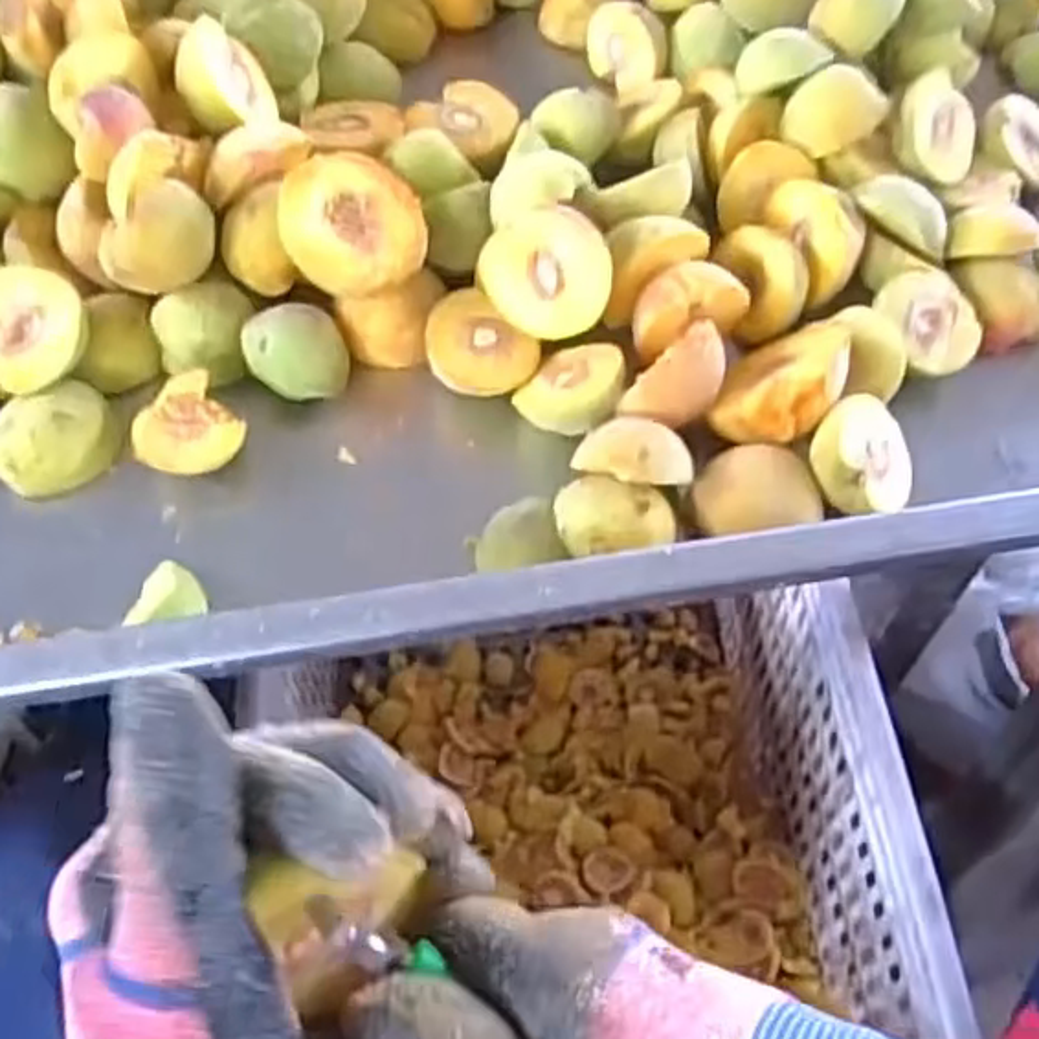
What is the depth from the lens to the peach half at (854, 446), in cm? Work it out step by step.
Edges: (860, 393), (860, 514)
True size across the line of sight ~ 5.8 cm
Apparent size = 514 - 393 = 121 px
Focal length ~ 1110 px
Distance from the camera = focal length * true size / apparent size = 1110 * 5.8 / 121 = 53.2 cm
